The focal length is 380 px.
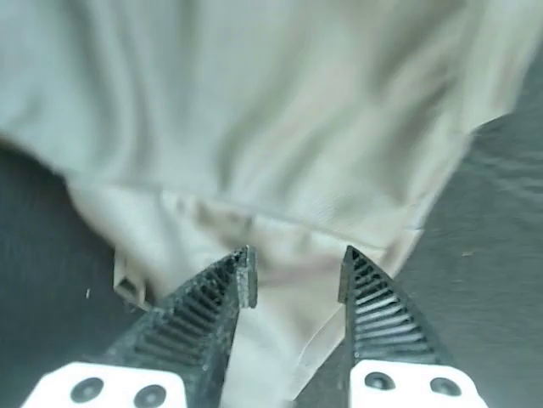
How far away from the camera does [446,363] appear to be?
0.269ft

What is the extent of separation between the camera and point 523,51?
0.173m

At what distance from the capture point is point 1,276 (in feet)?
0.531

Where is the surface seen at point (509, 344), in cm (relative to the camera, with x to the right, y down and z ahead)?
(12.0, 7.4, 20.2)

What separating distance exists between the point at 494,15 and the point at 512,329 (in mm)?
154

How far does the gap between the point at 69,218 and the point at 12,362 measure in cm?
7.1

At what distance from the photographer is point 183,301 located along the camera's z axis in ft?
0.328

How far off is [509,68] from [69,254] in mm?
211

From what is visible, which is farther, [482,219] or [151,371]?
[482,219]

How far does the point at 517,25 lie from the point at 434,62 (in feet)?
0.135

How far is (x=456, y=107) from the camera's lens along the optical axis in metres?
0.173

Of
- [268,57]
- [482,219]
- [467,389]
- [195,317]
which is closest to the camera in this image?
[467,389]

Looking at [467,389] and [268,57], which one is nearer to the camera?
[467,389]

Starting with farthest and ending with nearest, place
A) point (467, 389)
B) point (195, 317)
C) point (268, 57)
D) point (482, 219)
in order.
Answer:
1. point (482, 219)
2. point (268, 57)
3. point (195, 317)
4. point (467, 389)

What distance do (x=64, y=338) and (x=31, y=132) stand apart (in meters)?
0.090

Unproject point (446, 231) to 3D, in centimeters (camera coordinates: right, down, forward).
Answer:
(8.0, 1.3, 18.5)

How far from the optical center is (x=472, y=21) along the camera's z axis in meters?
0.167

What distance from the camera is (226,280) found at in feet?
0.368

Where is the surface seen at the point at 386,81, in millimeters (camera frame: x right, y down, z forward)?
(45, -53, 164)

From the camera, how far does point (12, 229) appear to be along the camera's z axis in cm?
15.9

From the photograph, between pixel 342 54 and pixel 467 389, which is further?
pixel 342 54

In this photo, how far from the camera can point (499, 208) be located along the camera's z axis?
0.611ft
